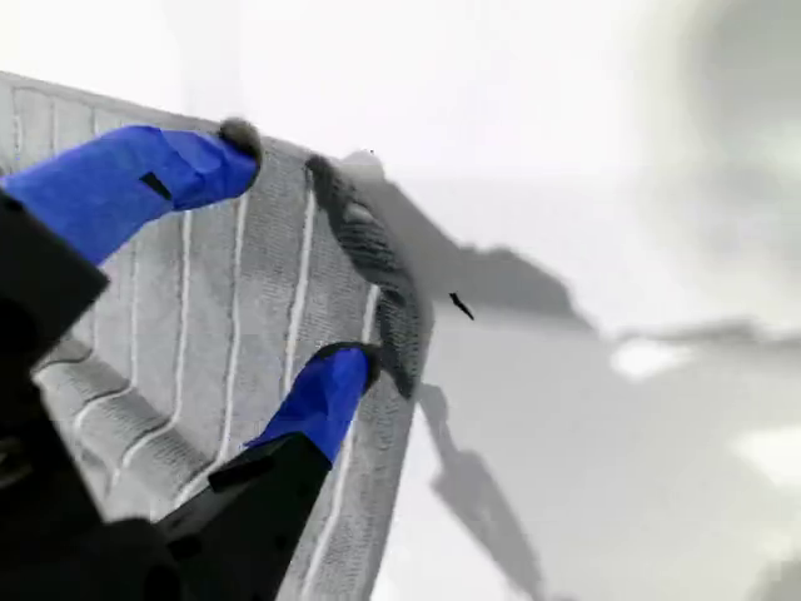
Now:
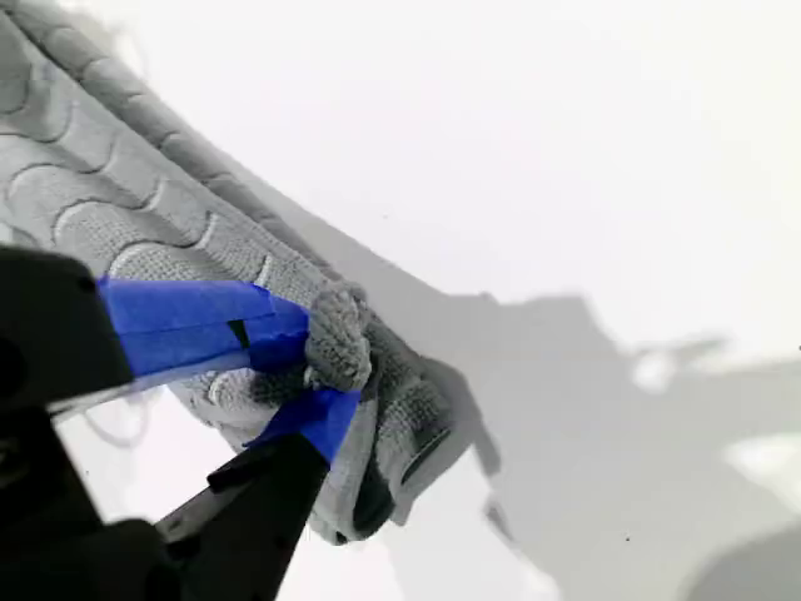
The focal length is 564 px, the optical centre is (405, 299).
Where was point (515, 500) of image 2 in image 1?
out of view
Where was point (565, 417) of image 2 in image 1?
out of view
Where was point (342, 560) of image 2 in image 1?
out of view
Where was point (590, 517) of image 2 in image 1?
out of view
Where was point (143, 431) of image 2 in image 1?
out of view
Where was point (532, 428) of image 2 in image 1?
out of view
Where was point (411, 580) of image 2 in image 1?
out of view
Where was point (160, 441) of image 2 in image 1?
out of view
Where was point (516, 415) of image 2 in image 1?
out of view
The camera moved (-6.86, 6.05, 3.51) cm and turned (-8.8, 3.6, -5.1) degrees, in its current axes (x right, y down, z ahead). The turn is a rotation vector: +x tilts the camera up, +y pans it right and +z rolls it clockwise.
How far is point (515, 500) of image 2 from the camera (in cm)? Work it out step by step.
Match in image 1: out of view, so can't triangulate
Depth ≈ 18.1 cm
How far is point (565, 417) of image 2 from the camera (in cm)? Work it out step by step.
Match in image 1: out of view, so can't triangulate
Depth ≈ 16.7 cm
